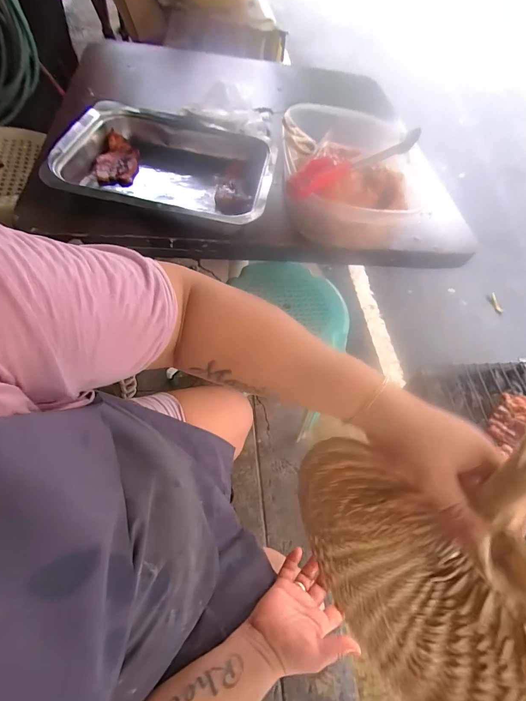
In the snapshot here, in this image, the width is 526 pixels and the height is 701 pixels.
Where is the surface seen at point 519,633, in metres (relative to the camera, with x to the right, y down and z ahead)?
(0.193, 0.213, 0.241)

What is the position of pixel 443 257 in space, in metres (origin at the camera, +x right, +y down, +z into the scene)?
(0.326, -0.164, 0.632)

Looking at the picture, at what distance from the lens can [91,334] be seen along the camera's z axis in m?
0.232

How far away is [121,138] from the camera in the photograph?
0.709 meters

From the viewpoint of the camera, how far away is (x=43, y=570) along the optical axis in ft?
0.618

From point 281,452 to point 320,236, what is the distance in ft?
2.691

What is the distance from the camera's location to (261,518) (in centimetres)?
107.1

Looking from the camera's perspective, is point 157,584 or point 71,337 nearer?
point 71,337

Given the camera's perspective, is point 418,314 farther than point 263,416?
Yes

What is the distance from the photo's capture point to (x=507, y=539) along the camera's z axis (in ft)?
0.793

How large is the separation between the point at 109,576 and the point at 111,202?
509mm

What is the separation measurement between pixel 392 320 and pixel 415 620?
6.306ft

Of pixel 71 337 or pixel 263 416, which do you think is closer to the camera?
pixel 71 337

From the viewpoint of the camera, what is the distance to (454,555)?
28.2 cm

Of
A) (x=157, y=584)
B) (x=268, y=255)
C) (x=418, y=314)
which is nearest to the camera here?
(x=157, y=584)

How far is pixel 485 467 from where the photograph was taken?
0.273 m

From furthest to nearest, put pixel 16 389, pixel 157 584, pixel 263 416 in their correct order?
pixel 263 416
pixel 157 584
pixel 16 389

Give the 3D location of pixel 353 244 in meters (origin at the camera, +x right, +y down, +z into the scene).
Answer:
(0.154, -0.178, 0.600)

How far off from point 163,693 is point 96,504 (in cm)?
28.4

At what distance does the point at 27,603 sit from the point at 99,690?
0.082m

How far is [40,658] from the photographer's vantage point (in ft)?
0.580

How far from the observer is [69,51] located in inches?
73.97

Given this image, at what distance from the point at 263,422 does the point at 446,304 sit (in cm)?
141.3
